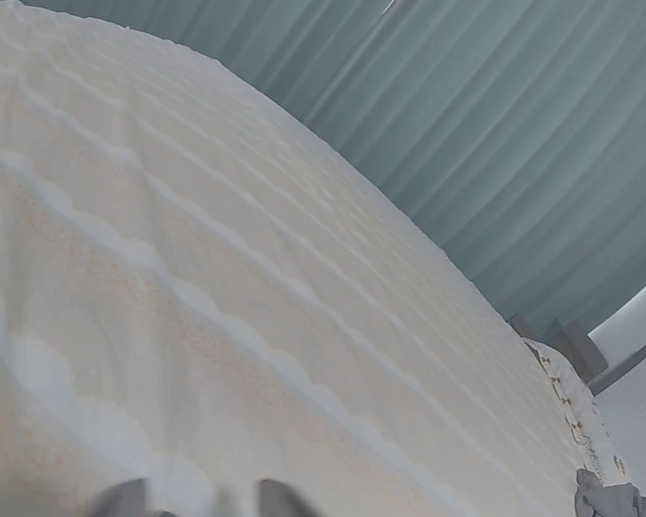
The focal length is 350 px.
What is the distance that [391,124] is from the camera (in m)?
1.37

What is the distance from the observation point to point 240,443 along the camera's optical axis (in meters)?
0.11

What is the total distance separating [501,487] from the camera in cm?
27.3

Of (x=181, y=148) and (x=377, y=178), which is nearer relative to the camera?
(x=181, y=148)

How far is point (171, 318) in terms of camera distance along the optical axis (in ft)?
0.42

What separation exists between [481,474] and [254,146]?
16.58 inches

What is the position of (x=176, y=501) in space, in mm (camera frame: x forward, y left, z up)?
(79, 38, -70)

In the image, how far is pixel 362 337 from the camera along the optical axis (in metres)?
0.25

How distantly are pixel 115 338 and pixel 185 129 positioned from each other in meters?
0.27

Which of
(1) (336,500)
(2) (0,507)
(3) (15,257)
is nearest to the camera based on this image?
(2) (0,507)

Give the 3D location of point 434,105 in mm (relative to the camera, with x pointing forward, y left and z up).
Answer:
(1339, -442, 575)

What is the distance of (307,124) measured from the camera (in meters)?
1.37

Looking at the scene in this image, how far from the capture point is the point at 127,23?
3.974 feet

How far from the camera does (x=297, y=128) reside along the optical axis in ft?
2.93

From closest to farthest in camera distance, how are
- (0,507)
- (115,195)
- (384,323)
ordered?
(0,507), (115,195), (384,323)

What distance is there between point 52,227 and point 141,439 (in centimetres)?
9.5

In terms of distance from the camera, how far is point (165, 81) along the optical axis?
41.8 cm

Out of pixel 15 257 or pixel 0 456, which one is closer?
pixel 0 456

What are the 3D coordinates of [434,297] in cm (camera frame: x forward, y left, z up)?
(56.1, -17.6, -5.6)

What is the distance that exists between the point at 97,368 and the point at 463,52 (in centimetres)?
154.8

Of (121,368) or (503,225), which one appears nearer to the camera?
(121,368)

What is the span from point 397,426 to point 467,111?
141.2 cm

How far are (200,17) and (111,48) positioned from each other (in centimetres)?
107.9
